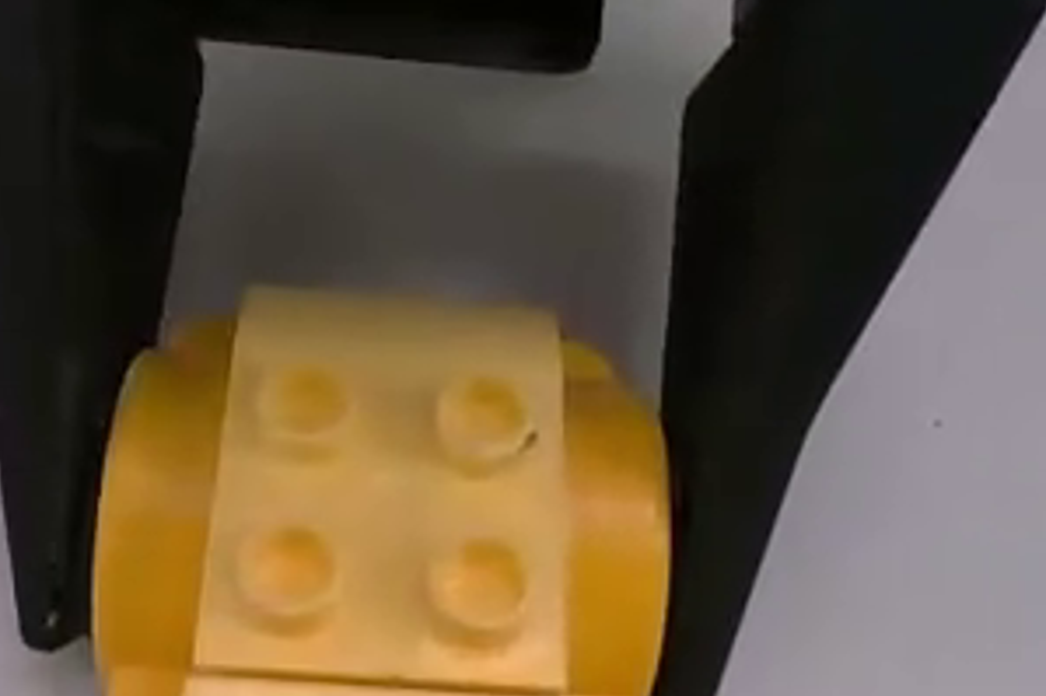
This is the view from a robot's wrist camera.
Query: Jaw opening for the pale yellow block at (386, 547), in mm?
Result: The physical width of the pale yellow block at (386, 547) comes out to 31 millimeters.
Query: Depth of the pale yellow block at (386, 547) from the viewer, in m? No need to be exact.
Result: The pale yellow block at (386, 547) sits 0.12 meters from the camera.
